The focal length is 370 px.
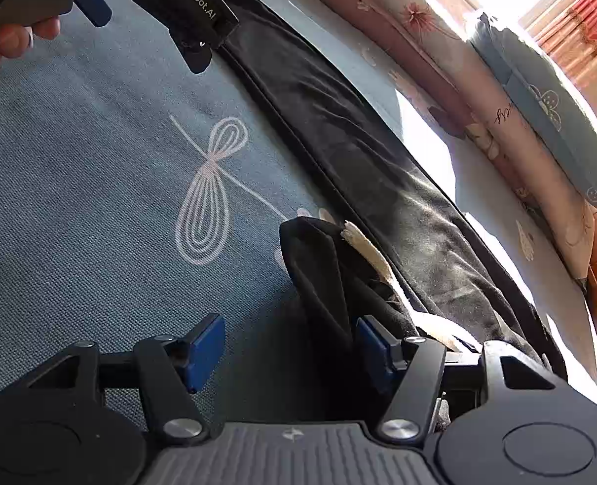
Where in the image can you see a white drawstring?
[366, 248]

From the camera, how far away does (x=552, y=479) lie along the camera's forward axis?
0.122 ft

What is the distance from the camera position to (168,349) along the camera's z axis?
0.304 feet

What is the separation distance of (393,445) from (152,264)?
15.1 cm

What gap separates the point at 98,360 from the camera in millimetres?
79

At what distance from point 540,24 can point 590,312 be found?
73.58 inches

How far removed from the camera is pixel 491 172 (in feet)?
2.634

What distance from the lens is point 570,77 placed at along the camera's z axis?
5.471 feet

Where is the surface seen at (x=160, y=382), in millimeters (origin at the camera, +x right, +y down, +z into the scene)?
(-29, 30, 71)

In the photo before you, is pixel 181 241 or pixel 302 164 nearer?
pixel 181 241

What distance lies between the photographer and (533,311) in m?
0.420

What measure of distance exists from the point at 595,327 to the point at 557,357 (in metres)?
0.703

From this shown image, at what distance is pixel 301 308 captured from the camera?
21.7 cm

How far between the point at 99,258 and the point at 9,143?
8.8 cm

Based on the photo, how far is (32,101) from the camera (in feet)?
0.552

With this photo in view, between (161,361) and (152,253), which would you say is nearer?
(161,361)

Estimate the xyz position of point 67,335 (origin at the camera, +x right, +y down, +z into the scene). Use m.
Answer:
(-0.098, 0.040, 0.130)
